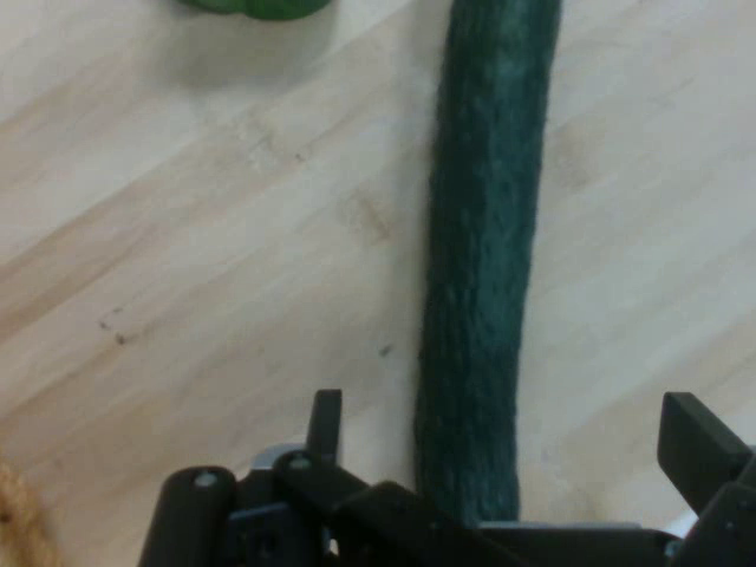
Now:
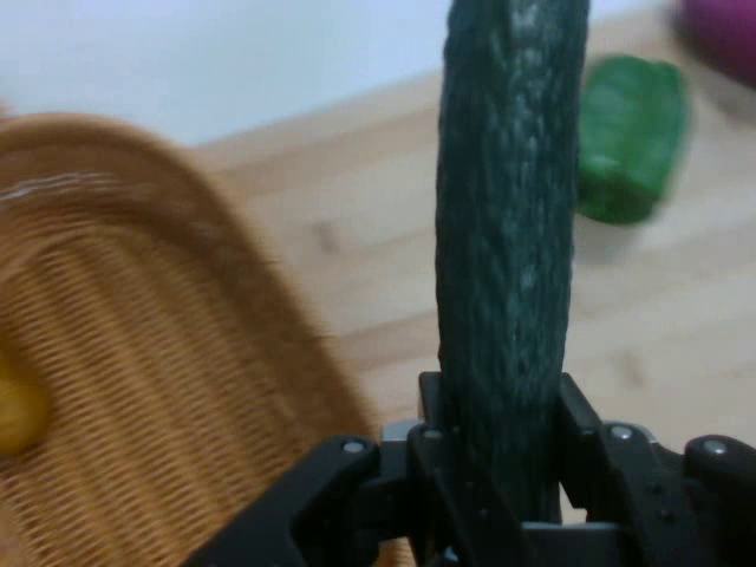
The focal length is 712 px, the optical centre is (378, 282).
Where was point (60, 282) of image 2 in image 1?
out of view
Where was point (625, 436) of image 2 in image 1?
on the gripper
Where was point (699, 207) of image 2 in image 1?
out of view
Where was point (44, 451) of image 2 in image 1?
out of view
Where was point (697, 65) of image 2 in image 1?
out of view
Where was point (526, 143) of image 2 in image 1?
moved
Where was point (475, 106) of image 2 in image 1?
moved
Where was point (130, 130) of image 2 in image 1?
out of view
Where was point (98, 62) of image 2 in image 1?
out of view
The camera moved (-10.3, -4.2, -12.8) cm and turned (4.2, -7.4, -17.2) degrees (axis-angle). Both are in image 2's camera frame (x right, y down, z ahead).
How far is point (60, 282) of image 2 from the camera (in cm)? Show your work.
Match in image 1: out of view, so can't triangulate
Depth by eye: about 42.8 cm
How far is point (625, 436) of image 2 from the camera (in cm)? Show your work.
Match in image 1: it moves with the camera, so can't triangulate
Depth by eye: about 13.2 cm
